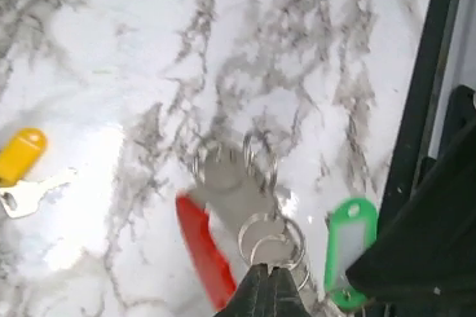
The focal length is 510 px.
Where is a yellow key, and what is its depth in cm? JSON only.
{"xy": [20, 155], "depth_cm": 35.0}
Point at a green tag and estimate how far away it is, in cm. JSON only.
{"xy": [353, 224], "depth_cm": 22.2}
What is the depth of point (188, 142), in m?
0.401
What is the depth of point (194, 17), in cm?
42.8
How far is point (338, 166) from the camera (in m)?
0.445
